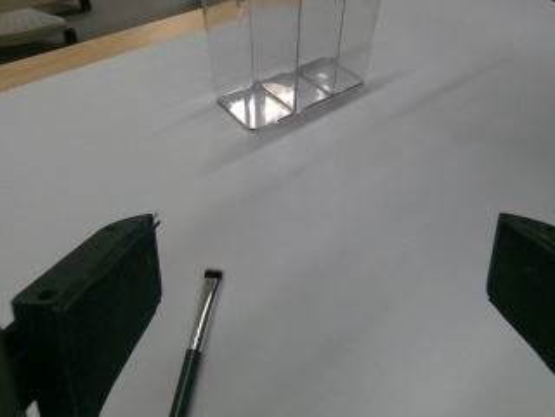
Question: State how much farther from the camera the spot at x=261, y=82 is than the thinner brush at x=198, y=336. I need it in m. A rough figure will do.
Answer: Approx. 0.08 m.

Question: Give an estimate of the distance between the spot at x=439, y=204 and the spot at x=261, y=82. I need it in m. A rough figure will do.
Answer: Approx. 0.15 m.

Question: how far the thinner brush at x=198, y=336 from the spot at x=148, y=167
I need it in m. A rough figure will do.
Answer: Approx. 0.13 m.

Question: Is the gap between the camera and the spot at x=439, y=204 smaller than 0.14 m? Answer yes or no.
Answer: No.

